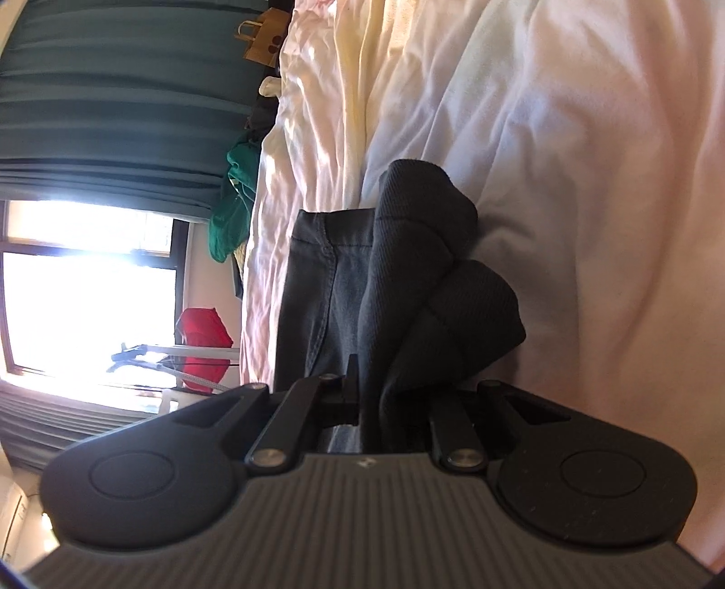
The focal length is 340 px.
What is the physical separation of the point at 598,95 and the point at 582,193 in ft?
0.115

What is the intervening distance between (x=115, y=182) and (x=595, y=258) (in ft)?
6.055

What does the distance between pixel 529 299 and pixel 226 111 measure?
178.5 cm

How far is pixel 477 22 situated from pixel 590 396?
206 millimetres

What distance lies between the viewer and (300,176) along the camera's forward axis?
1.442 ft

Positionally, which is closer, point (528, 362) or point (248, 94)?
point (528, 362)

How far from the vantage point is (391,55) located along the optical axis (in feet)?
0.830

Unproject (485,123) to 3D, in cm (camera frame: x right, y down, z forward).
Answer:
(5.9, -8.1, 15.2)

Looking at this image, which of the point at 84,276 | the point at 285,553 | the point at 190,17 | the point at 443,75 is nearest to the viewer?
the point at 285,553

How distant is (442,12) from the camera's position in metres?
0.183

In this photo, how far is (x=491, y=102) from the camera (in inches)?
5.86

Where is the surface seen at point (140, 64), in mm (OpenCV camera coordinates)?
(-1203, -1141, 1179)

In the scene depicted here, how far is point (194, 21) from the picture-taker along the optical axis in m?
1.236

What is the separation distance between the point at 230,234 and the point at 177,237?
1.541 ft

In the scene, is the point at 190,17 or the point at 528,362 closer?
the point at 528,362

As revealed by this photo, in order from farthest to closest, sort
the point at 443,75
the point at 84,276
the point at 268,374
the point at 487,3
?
the point at 84,276 > the point at 268,374 > the point at 443,75 > the point at 487,3

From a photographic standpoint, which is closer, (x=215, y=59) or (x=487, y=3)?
(x=487, y=3)

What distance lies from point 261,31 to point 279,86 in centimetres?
39.0

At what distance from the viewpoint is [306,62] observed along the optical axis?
472mm

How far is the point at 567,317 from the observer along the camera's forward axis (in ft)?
0.318

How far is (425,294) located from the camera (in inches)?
3.62

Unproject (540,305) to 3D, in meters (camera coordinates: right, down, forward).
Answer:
(0.059, 0.008, 0.106)

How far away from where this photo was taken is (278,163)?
513 mm
